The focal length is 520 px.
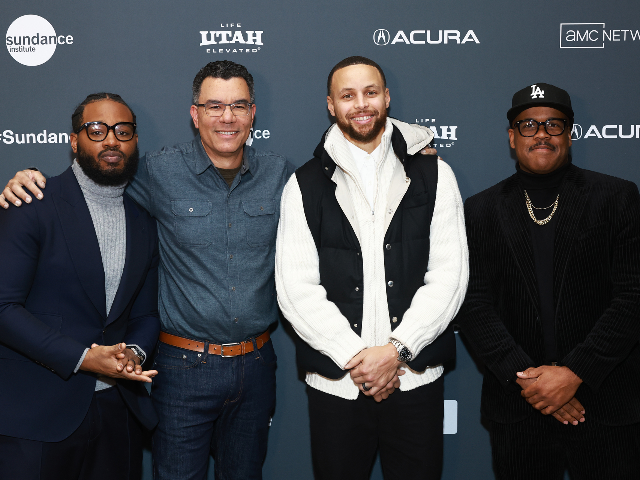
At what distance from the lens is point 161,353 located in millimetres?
2211

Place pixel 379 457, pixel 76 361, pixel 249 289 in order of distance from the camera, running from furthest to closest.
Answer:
pixel 379 457
pixel 249 289
pixel 76 361

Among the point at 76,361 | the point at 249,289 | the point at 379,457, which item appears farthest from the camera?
the point at 379,457

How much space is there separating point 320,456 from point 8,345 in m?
1.27

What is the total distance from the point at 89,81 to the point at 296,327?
168cm

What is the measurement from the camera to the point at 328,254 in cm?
206

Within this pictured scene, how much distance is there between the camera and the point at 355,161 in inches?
83.8

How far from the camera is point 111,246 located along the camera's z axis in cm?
202

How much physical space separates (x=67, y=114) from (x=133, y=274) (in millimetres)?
1132

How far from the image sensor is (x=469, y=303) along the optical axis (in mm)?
2185

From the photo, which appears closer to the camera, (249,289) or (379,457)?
(249,289)

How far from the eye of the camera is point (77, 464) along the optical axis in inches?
77.0

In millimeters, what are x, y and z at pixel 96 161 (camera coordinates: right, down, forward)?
(-867, -307, 2008)

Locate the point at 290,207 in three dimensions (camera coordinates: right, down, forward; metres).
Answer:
(-0.12, -0.13, 2.09)

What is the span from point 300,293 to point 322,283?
0.43 feet

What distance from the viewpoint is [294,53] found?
263 centimetres

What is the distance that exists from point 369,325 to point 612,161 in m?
1.64

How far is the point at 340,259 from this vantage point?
2.05 m

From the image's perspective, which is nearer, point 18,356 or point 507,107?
point 18,356

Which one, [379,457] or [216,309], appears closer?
[216,309]

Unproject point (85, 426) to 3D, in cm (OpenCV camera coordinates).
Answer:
(-89, 70, 195)

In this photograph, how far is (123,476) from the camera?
2113 millimetres

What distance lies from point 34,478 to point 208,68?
5.63 feet
